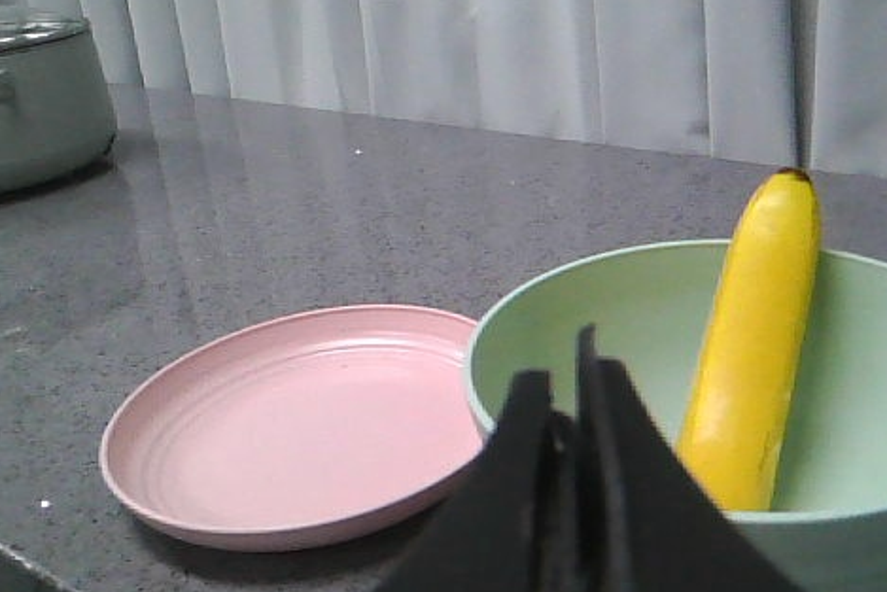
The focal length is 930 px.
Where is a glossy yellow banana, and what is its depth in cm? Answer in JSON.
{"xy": [730, 441], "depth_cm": 36.3}
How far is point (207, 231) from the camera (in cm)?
76.9
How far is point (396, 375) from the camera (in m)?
0.516
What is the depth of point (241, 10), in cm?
118.5
